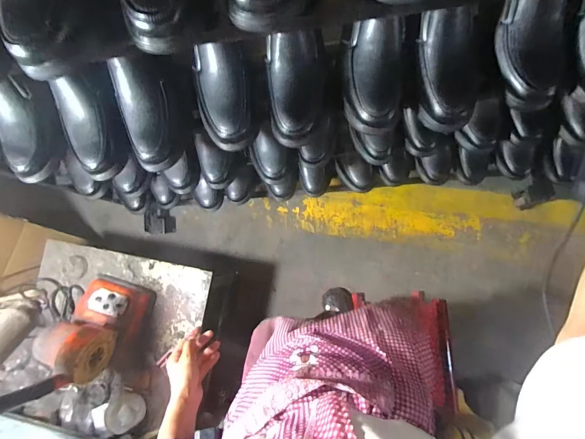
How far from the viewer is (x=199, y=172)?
0.77 metres

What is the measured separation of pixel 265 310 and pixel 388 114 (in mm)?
1029

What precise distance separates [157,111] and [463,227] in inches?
46.16

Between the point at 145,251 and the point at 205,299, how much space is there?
51.7 centimetres

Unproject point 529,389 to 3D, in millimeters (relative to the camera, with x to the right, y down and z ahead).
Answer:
(209, 150, 291)

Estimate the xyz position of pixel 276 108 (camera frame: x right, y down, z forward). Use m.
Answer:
(-0.024, -0.168, 0.502)

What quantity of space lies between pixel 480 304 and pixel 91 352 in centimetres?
129.8

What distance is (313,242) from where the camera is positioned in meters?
1.34

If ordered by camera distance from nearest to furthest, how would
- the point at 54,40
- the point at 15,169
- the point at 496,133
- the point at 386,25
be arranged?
1. the point at 54,40
2. the point at 386,25
3. the point at 15,169
4. the point at 496,133

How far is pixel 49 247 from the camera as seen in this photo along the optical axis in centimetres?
99.4

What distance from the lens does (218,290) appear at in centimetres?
120.5

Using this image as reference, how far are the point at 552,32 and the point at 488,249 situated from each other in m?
0.97

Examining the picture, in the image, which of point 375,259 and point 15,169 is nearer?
point 15,169

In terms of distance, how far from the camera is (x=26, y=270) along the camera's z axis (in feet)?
3.61

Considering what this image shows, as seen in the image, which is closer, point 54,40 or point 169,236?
point 54,40

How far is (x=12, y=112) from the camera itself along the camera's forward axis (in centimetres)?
54.9

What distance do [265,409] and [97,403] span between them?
788 mm

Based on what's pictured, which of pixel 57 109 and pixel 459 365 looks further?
pixel 459 365

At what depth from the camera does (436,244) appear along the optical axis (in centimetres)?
129.7

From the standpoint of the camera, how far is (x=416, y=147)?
721 mm

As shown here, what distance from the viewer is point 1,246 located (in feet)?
3.52

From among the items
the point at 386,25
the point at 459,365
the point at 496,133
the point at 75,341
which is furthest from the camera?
the point at 459,365

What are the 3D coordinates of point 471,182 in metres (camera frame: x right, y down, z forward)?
(0.503, -0.103, 0.927)
